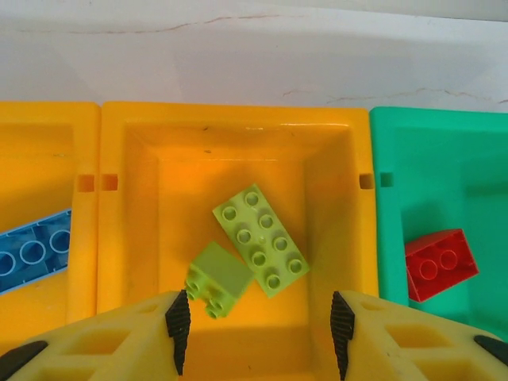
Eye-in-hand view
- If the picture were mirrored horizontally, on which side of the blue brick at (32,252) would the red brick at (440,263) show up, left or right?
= left
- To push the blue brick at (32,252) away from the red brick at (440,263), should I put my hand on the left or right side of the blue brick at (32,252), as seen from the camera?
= right
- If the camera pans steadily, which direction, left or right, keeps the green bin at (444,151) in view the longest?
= right
